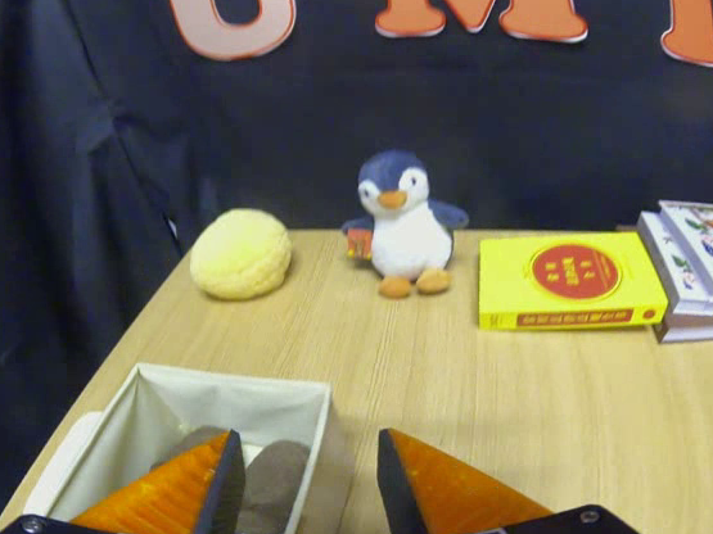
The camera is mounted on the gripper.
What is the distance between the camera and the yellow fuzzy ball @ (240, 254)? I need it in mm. 601 millimetres or so.
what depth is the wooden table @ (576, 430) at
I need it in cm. Roughly 39.4 centimetres from the viewpoint.
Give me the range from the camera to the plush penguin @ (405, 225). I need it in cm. Maybe 58.7 centimetres.
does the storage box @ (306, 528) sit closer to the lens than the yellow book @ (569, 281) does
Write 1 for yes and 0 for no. 1
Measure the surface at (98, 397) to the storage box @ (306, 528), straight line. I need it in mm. Just about 442 millimetres.
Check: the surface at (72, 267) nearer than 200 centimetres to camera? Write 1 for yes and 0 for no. 1
